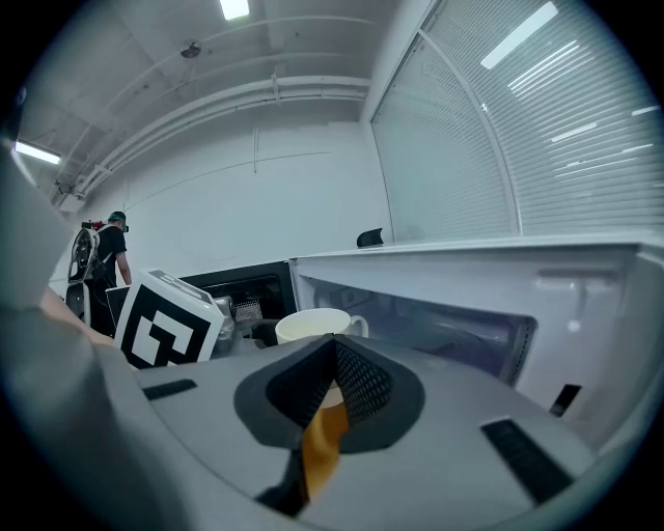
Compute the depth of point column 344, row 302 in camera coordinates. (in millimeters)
Roughly 374 mm from the viewpoint.
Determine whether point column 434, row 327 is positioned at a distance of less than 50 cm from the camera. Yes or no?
yes
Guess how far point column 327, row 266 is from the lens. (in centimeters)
It's 18.2 cm away.
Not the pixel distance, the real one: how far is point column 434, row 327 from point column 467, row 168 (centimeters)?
Best guess: 86.3 cm.
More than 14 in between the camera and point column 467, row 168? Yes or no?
yes
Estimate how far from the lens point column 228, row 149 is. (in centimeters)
I'd say 158.5 cm.
